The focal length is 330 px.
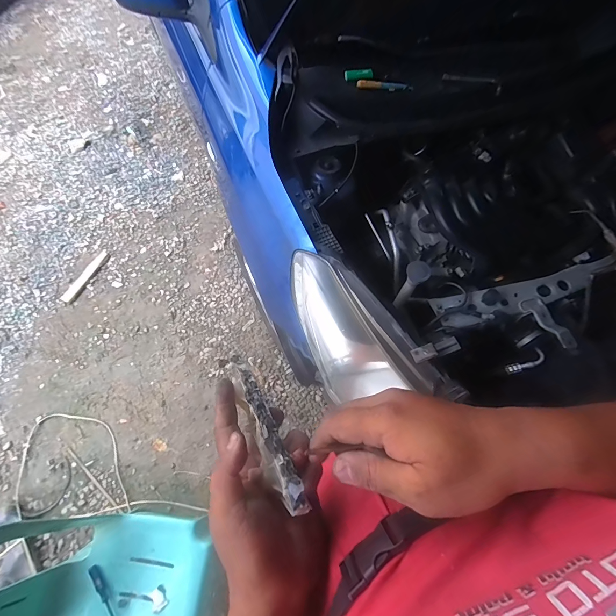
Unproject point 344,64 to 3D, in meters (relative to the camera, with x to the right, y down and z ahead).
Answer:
(0.090, -0.598, 0.809)

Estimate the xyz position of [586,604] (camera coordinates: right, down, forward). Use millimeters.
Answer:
(141, 150, 167)

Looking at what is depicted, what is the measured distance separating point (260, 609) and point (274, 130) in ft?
2.719

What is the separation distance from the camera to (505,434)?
0.221 meters

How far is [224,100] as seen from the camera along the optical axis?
88.7cm

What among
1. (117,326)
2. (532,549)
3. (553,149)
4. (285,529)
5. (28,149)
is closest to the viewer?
(532,549)

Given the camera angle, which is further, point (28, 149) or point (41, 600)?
point (28, 149)

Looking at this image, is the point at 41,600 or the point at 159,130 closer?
the point at 41,600

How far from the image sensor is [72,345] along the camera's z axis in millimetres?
1578

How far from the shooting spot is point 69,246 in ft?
5.904

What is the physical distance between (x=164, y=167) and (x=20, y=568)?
1998 millimetres

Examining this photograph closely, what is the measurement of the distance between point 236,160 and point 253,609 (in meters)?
0.898

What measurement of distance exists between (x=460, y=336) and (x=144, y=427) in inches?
52.28

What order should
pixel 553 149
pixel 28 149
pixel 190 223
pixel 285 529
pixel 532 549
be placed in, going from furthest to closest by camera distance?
pixel 28 149 > pixel 190 223 > pixel 553 149 > pixel 285 529 > pixel 532 549

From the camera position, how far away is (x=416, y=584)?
0.678ft

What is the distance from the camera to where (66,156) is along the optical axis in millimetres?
2099

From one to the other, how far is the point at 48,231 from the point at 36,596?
5.658 ft

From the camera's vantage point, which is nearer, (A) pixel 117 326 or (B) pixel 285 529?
(B) pixel 285 529

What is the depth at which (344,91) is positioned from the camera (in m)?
0.846

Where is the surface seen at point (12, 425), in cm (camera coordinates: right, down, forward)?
(-128.7, 51.1, 143.4)

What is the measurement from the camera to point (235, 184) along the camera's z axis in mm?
901

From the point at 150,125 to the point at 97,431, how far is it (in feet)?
6.294

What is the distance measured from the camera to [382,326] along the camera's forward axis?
2.355 ft
